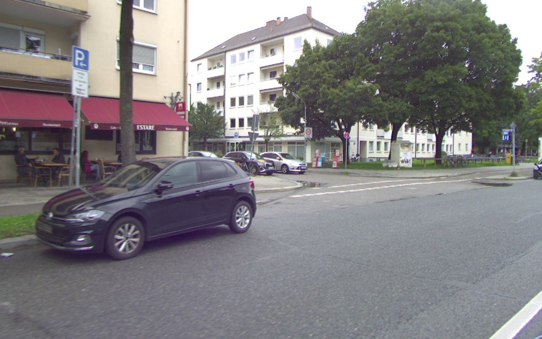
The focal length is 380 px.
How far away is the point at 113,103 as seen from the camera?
14951 mm

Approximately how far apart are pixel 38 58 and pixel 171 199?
35.8 feet

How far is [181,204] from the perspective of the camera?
6.15 metres

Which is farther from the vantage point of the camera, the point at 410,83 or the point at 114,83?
the point at 410,83

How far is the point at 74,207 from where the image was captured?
17.0 feet

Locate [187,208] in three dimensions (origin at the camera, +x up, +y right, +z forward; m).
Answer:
(-0.63, -1.39, 6.30)

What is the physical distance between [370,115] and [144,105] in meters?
18.5

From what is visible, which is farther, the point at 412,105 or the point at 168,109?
the point at 412,105

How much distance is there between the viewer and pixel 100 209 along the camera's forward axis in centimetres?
515

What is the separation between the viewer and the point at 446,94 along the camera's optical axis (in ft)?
97.7

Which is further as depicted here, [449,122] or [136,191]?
[449,122]

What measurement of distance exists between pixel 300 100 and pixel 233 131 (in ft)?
73.8

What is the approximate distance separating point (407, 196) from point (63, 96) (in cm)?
1328

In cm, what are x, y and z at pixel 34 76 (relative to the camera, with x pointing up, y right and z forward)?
(332, -881, 1344)

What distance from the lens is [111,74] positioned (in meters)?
15.7

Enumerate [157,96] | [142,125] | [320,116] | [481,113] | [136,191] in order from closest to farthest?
[136,191]
[142,125]
[157,96]
[481,113]
[320,116]

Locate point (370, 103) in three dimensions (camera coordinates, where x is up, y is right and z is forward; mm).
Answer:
(4695, 7310, 29187)

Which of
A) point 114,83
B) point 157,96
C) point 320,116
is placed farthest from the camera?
point 320,116

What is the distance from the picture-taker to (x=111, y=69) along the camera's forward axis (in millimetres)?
15674

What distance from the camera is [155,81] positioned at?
1719 cm

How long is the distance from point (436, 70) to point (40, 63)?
26.8 meters

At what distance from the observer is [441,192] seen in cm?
1624

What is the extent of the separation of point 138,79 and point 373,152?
144ft
